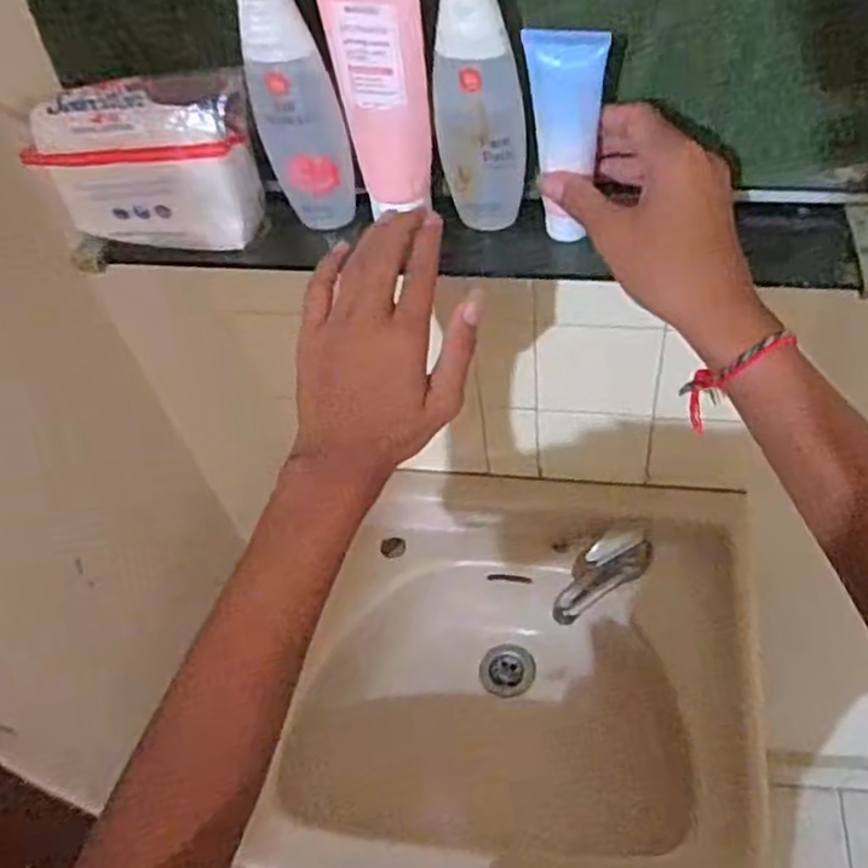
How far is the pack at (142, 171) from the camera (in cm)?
46.3
